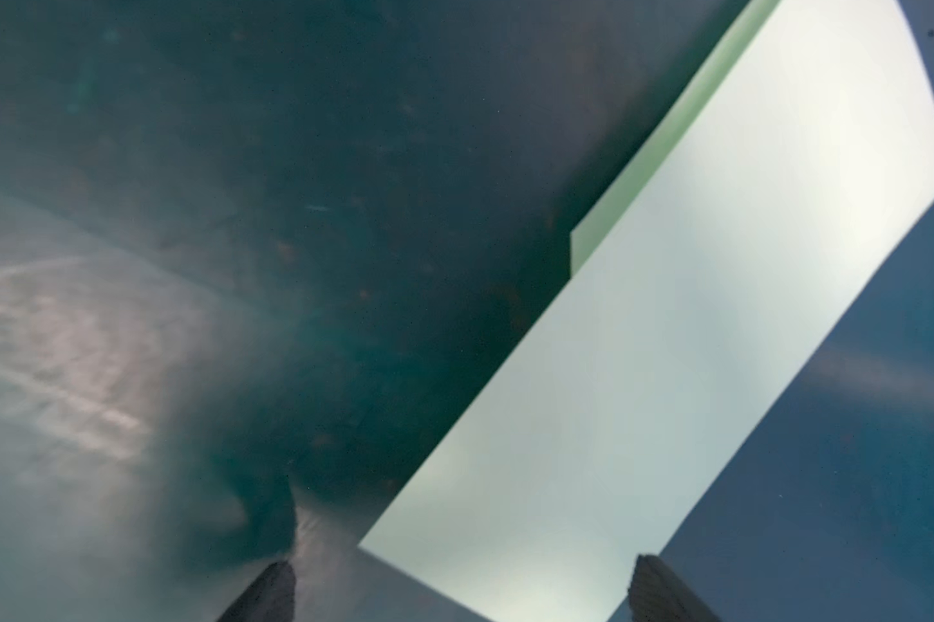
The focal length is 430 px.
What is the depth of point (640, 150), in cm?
12.3
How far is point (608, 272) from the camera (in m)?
0.126
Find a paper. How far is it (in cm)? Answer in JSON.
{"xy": [562, 483], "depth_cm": 13.5}
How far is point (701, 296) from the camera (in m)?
0.140
